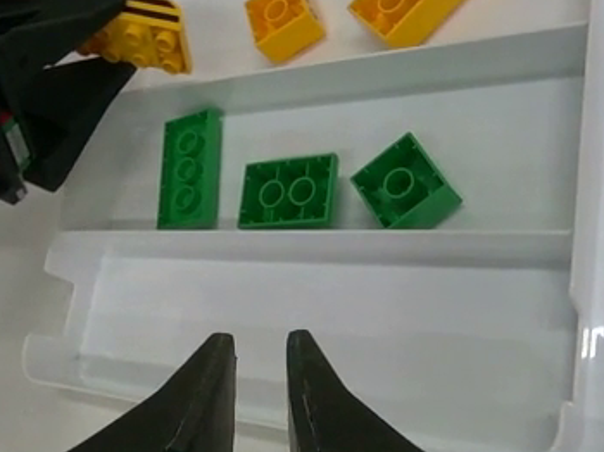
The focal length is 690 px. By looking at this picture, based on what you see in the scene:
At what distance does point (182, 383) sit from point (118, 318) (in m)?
0.268

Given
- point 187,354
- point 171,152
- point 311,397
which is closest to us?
point 311,397

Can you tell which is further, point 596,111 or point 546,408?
point 596,111

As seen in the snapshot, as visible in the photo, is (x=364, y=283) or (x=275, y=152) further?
(x=275, y=152)

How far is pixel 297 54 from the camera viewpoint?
356 mm

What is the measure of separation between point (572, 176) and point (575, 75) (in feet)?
0.141

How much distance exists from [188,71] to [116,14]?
43 mm

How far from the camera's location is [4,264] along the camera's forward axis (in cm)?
43.2

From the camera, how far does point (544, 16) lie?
0.964 ft

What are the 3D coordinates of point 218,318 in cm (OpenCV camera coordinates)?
(-4.1, 4.5, 33.0)

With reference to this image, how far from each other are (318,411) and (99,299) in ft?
0.994

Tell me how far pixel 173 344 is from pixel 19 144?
0.121 meters

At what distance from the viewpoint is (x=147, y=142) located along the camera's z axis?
1.293 feet

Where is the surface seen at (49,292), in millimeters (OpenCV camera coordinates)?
(-151, 40, 402)

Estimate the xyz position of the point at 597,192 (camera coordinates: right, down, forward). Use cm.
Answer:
(11.1, -1.2, 25.9)

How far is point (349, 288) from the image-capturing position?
0.299 meters

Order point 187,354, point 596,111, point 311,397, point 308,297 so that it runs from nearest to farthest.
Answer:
point 311,397 < point 596,111 < point 308,297 < point 187,354

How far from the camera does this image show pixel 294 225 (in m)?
0.298

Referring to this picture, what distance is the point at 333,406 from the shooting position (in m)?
0.098

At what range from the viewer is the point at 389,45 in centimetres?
30.6

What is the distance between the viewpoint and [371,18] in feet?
1.055

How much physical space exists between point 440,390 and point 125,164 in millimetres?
229
